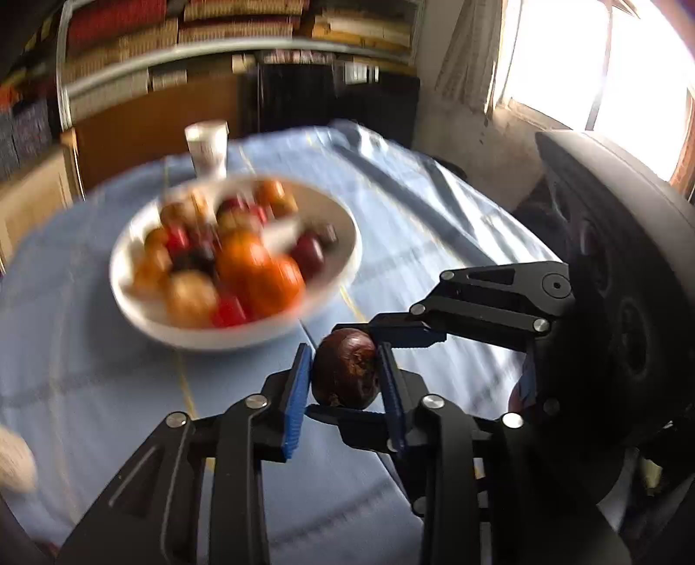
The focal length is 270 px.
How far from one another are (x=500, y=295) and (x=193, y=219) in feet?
0.907

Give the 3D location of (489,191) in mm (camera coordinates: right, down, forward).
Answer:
(841, -553, 1311)

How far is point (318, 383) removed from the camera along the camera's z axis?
11.5 centimetres

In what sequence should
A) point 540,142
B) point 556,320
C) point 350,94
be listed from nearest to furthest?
1. point 540,142
2. point 556,320
3. point 350,94

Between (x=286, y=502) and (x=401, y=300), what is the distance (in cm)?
19.8

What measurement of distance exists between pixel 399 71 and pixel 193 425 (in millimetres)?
1748

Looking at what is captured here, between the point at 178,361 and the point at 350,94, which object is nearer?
the point at 178,361

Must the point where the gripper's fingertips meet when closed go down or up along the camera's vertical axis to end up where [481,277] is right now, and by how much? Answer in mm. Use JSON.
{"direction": "up", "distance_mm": 40}

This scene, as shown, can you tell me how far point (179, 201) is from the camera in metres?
0.224

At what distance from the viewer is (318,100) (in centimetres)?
103.9

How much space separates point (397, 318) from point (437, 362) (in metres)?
0.103

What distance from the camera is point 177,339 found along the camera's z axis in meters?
0.153

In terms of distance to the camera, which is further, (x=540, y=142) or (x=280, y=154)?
(x=280, y=154)

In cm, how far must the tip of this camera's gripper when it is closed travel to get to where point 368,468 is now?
8.8

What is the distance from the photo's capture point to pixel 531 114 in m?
0.945

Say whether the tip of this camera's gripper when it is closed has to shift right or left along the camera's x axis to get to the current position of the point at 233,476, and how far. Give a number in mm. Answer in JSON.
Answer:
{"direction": "left", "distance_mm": 26}

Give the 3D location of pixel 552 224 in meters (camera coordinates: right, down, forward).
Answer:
(0.923, -0.277, 0.891)

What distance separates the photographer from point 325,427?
6.43 inches

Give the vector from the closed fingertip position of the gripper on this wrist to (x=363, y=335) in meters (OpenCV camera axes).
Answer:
(0.010, -0.012, -0.006)

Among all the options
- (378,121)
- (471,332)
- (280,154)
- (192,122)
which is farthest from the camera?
(378,121)

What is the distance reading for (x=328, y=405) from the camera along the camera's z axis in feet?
0.364

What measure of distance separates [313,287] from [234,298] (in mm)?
68

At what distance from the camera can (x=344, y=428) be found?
0.102m

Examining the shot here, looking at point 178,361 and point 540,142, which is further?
point 178,361

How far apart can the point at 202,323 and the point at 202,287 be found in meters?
0.028

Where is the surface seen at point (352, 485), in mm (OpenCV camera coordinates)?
(6, 127, 137)

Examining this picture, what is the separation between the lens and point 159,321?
0.167 metres
